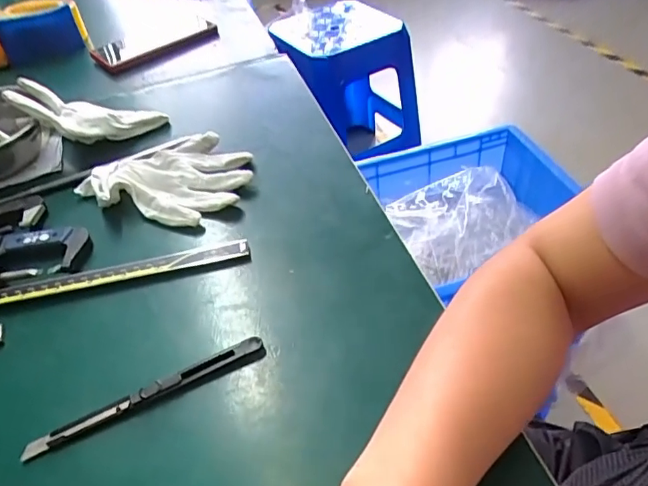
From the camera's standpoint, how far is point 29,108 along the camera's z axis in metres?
0.464

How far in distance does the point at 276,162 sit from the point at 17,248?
22.3 cm

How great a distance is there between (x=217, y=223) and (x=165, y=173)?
0.244ft

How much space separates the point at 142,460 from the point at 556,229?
0.276m

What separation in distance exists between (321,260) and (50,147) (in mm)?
326

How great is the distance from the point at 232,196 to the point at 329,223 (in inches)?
3.30

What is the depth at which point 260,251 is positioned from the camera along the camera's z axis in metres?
0.408

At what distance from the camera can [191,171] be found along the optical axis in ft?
1.503

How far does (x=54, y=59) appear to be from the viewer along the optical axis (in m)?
0.684

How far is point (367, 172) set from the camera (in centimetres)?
81.9

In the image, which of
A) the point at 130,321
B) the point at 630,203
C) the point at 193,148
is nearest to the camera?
the point at 630,203

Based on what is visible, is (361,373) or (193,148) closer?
(361,373)

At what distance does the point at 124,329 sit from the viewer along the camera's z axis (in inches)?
14.31

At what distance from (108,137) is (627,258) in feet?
1.473

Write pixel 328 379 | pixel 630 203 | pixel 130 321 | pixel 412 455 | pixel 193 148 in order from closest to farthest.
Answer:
pixel 412 455 → pixel 630 203 → pixel 328 379 → pixel 130 321 → pixel 193 148

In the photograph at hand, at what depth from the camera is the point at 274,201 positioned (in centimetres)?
44.3

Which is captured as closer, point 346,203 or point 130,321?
point 130,321

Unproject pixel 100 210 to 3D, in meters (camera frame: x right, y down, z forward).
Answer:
(-0.197, -0.029, 0.457)

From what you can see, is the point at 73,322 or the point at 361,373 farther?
the point at 73,322

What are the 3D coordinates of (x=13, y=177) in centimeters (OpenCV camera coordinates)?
(-29.5, -6.3, 49.5)

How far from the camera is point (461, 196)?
0.760 metres

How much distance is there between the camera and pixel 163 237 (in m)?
0.426

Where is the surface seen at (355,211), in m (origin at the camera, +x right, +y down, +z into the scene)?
(0.025, -0.026, 0.426)
